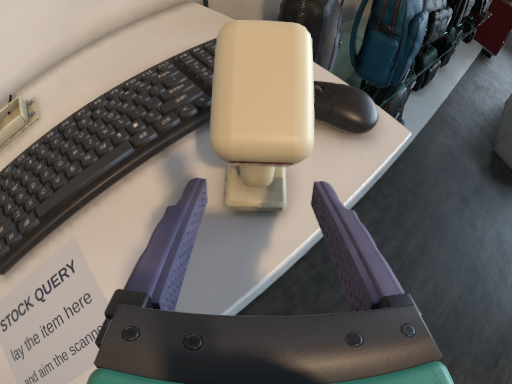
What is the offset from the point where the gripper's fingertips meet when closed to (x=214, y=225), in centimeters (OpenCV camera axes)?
(-4.0, 3.1, 7.2)

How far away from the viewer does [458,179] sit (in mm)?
1318

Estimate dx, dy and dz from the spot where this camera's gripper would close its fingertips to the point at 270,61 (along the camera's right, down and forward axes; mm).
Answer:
(5, -67, -42)

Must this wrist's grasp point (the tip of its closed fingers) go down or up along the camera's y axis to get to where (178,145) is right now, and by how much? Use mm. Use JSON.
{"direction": "up", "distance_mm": 51}

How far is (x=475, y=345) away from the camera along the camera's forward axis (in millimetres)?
852

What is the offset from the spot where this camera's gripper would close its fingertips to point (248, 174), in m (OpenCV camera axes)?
(-0.009, -0.014, 0.054)

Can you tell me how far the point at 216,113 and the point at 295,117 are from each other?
0.130ft

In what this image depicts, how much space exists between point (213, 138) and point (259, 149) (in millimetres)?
24

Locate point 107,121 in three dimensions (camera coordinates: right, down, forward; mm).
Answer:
(-174, -82, 271)

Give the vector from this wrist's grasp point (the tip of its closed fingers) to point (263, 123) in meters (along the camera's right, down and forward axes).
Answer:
(0.001, -0.033, -0.041)

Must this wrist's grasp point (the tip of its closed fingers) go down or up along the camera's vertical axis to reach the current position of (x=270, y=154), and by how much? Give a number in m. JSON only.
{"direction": "up", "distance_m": 0.018}

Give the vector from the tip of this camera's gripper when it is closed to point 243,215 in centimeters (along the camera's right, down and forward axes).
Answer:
(-1.4, 2.2, 7.8)

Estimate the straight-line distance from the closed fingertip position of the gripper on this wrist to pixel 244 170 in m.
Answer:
0.056

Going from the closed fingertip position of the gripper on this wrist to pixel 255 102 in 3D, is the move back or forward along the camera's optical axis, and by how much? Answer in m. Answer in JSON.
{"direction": "back", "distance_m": 0.041}

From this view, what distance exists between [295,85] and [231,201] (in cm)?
13.2

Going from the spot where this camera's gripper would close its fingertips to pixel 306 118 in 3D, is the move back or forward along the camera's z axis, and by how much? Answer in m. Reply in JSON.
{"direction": "back", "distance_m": 0.039}

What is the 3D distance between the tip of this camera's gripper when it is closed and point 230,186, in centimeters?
7.8

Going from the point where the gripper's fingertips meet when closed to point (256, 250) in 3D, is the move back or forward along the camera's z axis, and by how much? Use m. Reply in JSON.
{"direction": "forward", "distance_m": 0.062}

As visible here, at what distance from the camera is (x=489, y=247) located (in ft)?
3.623

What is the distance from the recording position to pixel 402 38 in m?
0.534
